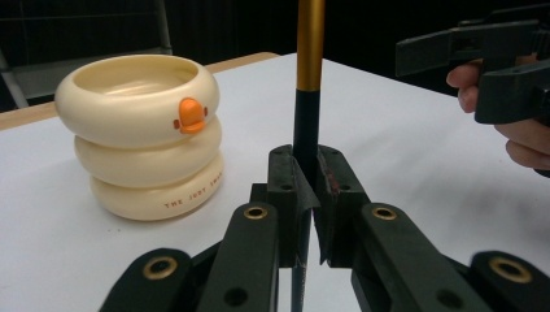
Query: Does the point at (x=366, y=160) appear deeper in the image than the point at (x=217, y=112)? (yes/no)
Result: no
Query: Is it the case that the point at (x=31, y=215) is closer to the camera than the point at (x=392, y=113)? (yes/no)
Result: yes
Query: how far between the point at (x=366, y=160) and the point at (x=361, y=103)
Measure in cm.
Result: 14.9 centimeters
